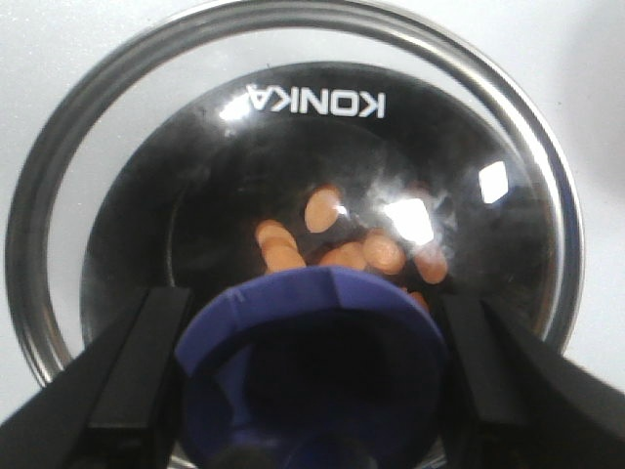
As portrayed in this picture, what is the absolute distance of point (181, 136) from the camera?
185 mm

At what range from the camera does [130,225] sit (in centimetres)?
19.3

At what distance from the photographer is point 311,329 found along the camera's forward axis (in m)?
0.089

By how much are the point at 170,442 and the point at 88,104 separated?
144 mm

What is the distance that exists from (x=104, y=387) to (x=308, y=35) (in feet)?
0.510

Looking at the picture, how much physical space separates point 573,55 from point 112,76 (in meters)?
0.232

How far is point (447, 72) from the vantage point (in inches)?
7.56

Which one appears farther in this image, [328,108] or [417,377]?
[328,108]

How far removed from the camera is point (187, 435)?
0.297ft

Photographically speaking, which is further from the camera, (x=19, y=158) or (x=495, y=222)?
(x=19, y=158)

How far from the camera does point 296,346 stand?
9.0 cm

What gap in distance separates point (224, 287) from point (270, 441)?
0.433 feet

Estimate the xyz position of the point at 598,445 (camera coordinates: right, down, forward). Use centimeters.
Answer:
(3.9, 3.2, 6.6)

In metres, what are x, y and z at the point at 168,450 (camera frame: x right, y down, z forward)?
(-0.025, 0.042, 0.085)

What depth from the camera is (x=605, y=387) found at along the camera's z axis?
76 millimetres

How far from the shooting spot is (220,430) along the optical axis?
0.092 metres

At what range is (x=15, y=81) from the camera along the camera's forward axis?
0.236 meters

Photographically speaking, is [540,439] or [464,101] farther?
[464,101]

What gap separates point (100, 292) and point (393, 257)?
0.397 feet

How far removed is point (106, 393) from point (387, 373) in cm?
4.9

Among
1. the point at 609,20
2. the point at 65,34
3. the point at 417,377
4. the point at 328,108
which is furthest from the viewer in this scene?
the point at 609,20

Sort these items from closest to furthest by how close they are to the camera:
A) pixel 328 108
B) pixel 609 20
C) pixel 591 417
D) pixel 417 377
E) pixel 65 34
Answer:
pixel 591 417, pixel 417 377, pixel 328 108, pixel 65 34, pixel 609 20

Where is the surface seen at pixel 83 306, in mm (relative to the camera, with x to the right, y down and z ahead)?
(-91, 37, 192)
